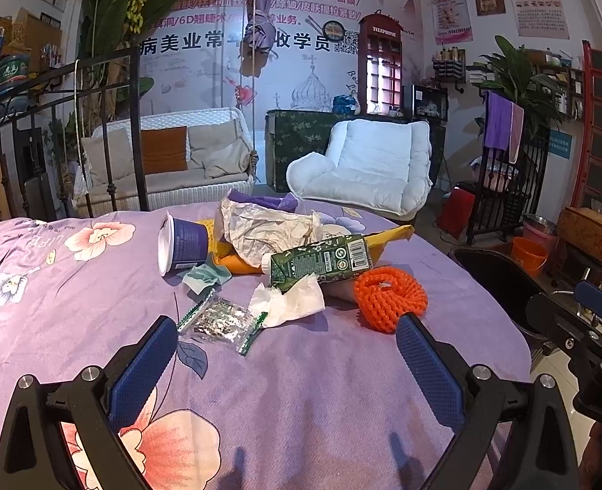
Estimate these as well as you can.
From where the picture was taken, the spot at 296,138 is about 224 cm away.
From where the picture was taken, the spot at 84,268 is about 34 cm away.
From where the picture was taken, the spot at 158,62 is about 190 cm away.
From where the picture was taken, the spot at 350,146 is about 196 cm away.
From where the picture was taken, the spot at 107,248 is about 40 cm away.
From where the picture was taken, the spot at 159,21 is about 168 cm away.
